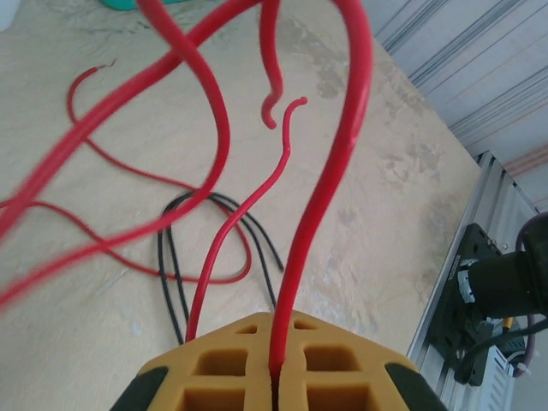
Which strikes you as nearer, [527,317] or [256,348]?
[256,348]

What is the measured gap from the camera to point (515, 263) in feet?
1.044

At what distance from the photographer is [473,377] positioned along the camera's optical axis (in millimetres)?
314

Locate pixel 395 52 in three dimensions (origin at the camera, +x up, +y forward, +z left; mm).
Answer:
(267, 586, -221)

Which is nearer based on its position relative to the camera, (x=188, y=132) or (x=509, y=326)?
(x=188, y=132)

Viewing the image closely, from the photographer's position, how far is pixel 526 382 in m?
0.371

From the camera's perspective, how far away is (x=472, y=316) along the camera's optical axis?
13.43 inches

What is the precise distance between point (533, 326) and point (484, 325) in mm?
44

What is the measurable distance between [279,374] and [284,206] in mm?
232

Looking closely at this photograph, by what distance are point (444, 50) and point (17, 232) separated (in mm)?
618

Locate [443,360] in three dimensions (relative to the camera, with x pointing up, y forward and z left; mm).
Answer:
(-151, 316, -165)

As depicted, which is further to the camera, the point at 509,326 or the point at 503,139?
the point at 503,139

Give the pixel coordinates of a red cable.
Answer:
(330, 170)

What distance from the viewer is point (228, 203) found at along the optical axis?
0.863 feet

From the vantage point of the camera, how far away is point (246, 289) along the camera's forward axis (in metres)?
0.243

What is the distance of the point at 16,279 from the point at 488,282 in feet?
1.281

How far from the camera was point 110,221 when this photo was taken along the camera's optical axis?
0.698 ft

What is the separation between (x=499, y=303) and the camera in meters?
0.327
